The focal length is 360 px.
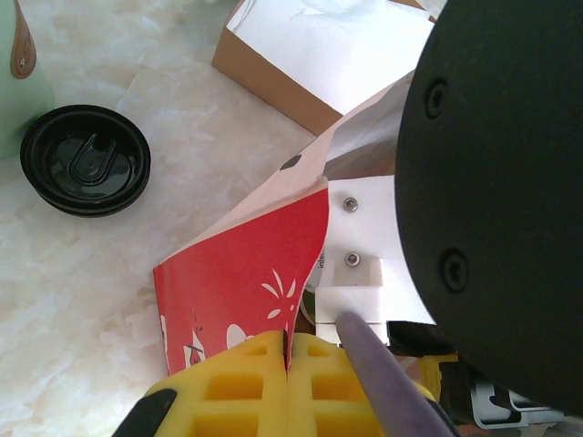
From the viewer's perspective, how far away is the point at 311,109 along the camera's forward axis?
0.37 metres

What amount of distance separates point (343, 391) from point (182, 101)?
13.37 inches

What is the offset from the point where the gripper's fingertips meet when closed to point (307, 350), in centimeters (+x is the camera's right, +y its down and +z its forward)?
(0.4, -0.5, -1.2)

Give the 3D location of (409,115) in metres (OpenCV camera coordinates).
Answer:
(0.024, -0.020, 0.068)

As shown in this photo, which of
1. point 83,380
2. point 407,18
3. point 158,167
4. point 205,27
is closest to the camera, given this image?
point 83,380

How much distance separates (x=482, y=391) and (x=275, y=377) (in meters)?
0.11

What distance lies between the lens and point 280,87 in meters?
0.36

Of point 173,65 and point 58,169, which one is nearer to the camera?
point 58,169

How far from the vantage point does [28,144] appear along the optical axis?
0.26 metres

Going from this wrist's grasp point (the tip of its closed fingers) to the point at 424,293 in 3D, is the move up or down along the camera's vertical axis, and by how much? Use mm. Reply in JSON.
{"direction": "up", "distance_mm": 22}

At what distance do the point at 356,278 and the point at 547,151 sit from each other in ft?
0.28

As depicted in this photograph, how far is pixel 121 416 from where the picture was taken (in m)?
0.28

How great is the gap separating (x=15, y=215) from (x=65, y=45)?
162 millimetres

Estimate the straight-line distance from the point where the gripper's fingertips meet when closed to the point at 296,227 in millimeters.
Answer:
33

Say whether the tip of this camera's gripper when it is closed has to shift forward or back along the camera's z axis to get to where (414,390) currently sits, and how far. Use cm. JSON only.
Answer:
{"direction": "back", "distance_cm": 3.2}

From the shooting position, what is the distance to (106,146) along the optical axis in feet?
0.98

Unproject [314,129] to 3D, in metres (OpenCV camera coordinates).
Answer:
(0.032, -0.101, 0.396)

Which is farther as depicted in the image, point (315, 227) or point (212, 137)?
point (212, 137)

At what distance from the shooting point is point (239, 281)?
0.13m

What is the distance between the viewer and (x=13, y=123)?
0.26 metres

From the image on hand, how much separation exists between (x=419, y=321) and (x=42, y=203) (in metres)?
0.30

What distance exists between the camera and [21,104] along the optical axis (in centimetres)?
25.1

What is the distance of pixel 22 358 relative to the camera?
0.862ft

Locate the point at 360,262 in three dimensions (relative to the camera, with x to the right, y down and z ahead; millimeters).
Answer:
(26, 14, 124)

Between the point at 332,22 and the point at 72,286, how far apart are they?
14.26 inches

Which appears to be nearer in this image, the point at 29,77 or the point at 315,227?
the point at 315,227

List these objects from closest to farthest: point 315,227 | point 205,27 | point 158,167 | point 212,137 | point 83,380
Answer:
point 315,227
point 83,380
point 158,167
point 212,137
point 205,27
